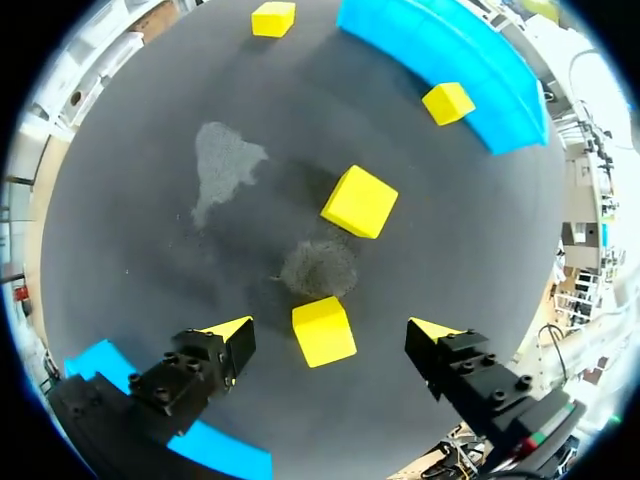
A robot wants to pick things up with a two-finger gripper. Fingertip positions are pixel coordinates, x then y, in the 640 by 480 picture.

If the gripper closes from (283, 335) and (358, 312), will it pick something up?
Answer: Yes

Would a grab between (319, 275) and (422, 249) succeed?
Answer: No

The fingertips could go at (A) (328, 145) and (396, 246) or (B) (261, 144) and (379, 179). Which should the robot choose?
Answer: A

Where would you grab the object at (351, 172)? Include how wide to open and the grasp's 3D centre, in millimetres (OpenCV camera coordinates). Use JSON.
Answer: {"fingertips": [[315, 184], [386, 227]], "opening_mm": 53, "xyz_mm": [14, -24, 130]}

